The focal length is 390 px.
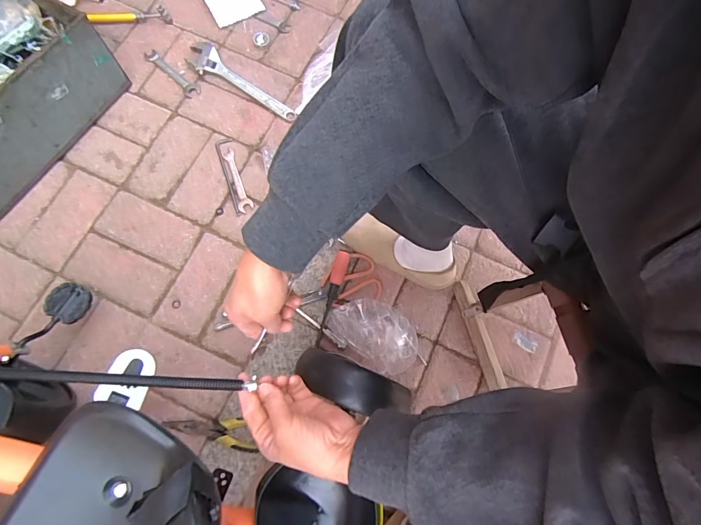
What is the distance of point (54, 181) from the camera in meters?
0.756

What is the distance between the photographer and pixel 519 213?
16.23 inches

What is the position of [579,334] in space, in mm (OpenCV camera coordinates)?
(267, 84, 455)

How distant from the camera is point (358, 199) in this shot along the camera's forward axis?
0.335 m

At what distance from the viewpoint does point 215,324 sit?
2.321ft

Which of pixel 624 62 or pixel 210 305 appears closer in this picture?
pixel 624 62

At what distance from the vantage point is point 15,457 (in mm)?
396

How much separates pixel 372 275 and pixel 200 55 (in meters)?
0.603

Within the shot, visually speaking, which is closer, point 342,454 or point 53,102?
point 342,454

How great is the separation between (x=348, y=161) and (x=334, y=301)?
1.478 feet

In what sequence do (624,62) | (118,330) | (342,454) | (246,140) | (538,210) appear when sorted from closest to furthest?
(624,62) → (342,454) → (538,210) → (118,330) → (246,140)

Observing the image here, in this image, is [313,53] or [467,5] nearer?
[467,5]

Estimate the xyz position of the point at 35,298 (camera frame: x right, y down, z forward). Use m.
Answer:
(-0.561, 0.064, 0.696)

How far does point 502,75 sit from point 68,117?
80.2 centimetres

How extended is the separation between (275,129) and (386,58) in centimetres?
59.4

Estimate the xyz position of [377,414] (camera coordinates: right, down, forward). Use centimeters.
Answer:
(2.6, 14.3, 36.9)

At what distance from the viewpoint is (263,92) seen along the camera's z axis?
0.842 metres

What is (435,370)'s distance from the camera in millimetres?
716

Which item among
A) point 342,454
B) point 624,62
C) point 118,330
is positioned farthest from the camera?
point 118,330

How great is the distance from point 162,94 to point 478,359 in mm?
836

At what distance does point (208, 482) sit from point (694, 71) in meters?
0.386

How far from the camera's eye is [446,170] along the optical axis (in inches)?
16.61

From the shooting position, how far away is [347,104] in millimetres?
303
